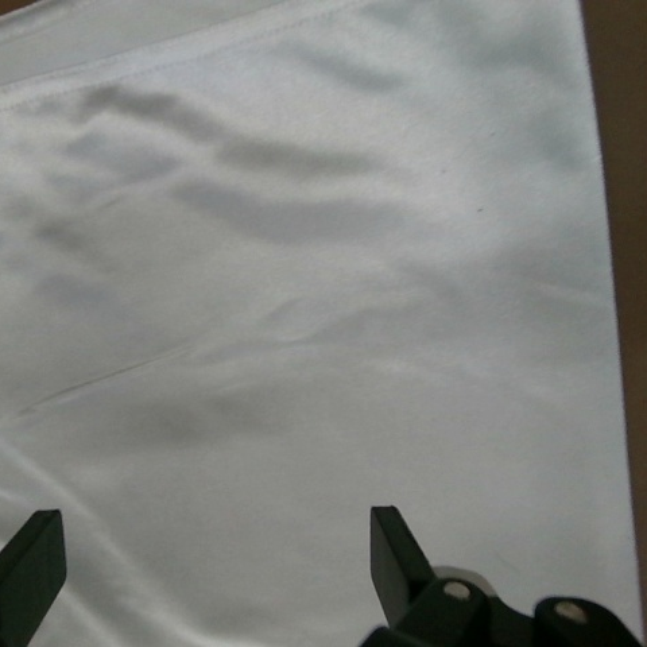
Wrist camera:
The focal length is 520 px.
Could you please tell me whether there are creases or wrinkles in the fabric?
Yes, there are.

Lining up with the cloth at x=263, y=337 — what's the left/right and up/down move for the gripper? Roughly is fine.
right 2 cm, then up 4 cm

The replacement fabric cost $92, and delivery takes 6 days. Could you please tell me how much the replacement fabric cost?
It cost $92.

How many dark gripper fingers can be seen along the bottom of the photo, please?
There are two gripper fingers in view.

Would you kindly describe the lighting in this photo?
The lighting is rather dim, with a soft sheen and gentle shadows.

